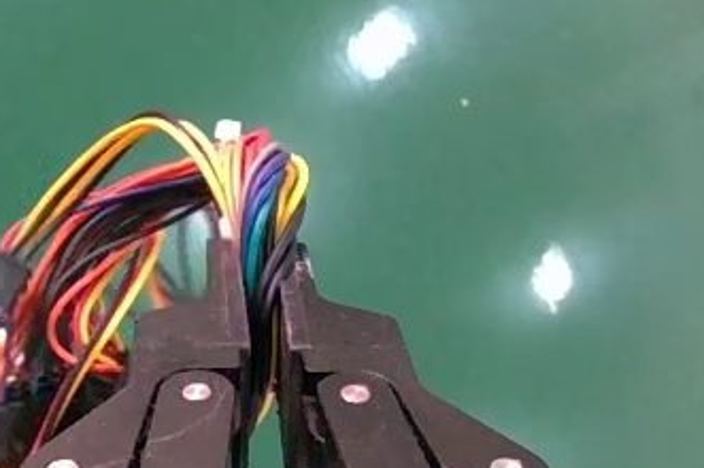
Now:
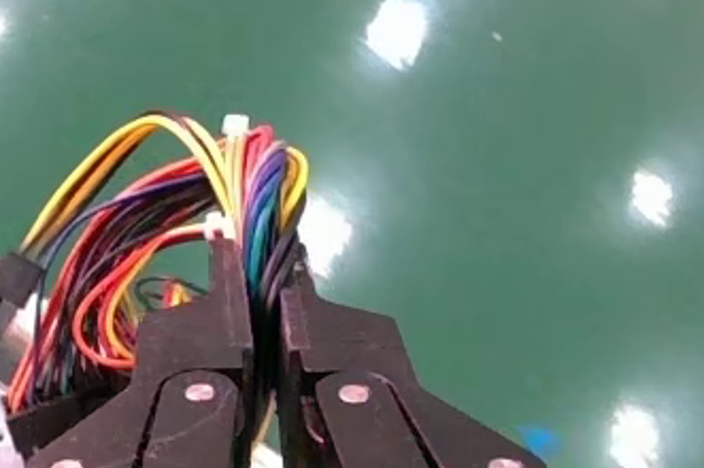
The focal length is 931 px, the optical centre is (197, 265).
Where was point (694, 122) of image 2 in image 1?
[608, 234]
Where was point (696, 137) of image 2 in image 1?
[604, 242]
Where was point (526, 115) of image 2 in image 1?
[464, 180]
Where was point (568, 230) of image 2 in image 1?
[464, 299]
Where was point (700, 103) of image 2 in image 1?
[619, 219]
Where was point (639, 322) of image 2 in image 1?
[496, 402]
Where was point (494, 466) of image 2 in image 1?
on the gripper
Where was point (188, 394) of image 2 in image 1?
on the gripper
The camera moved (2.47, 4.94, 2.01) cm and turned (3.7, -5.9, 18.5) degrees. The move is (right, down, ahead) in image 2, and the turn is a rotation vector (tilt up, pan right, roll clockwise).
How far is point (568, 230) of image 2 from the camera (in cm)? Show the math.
Match in image 1: (464, 299)
Lens distortion: small
With the camera's turn undone = (464, 299) rotated by (-3.7, 5.9, -18.5) degrees = (577, 255)
Parallax in y = 255 − 230 = 25 px
Pixels from centre = 255 − 265 = -10 px
Depth = (focal length × move down − pixels from centre × move ahead) / parallax = (931 × 4.94 − (-10) × 2.01) / 25 = (4599.14 − (-20.1)) / 25 = 4619.24 / 25 = 184.8 cm
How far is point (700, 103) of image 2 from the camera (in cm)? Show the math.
Match in image 1: (619, 219)
Lens distortion: small
With the camera's turn undone = (619, 219) rotated by (-3.7, 5.9, -18.5) degrees = (707, 124)
Parallax in y = 124 − 103 = 21 px
Pixels from centre = 124 − 265 = -141 px
Depth = (focal length × move down − pixels from centre × move ahead) / parallax = (931 × 4.94 − (-141) × 2.01) / 21 = (4599.14 − (-283.41)) / 21 = 4882.55 / 21 = 232.5 cm
